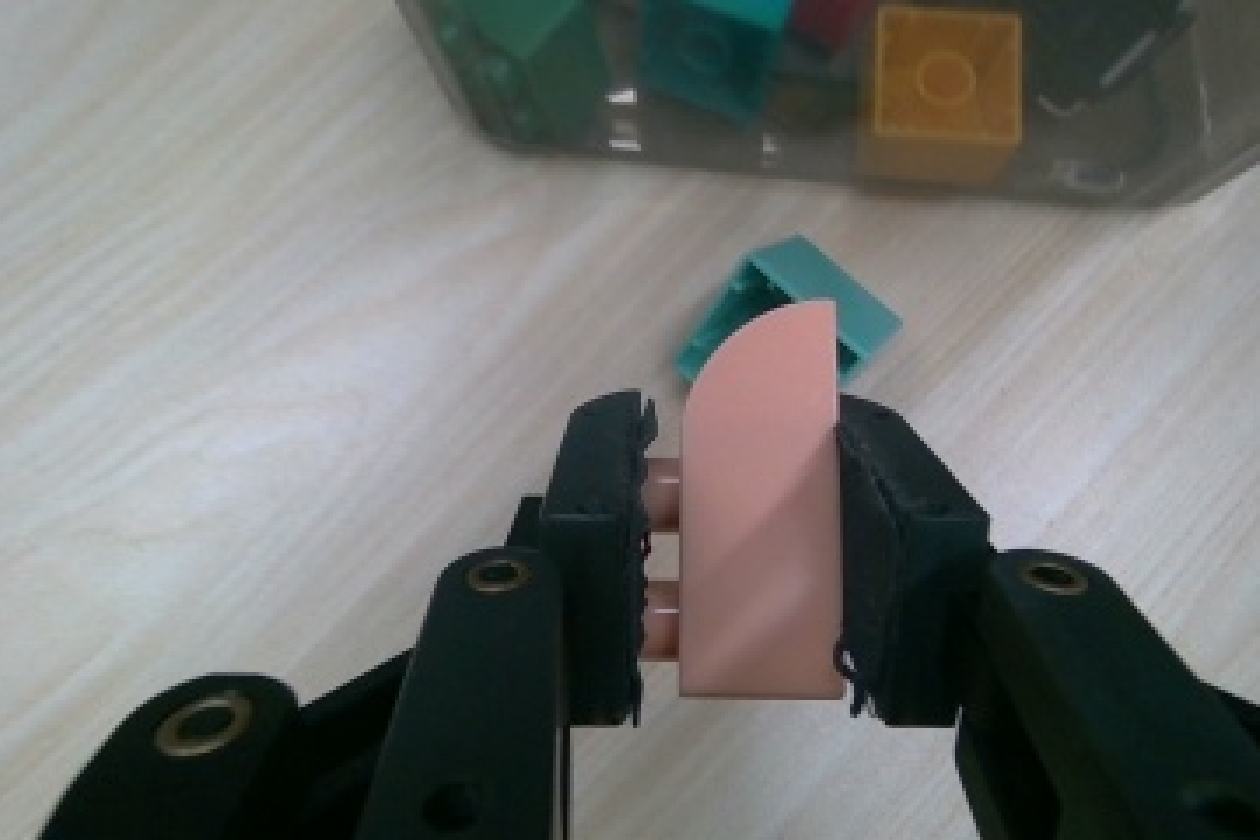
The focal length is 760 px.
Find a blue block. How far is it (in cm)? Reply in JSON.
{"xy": [708, 40], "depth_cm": 14.1}
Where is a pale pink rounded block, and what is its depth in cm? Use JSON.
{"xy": [761, 456], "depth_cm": 10.3}
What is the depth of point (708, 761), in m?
0.15
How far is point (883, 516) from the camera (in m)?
0.08
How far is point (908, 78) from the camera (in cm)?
14.5
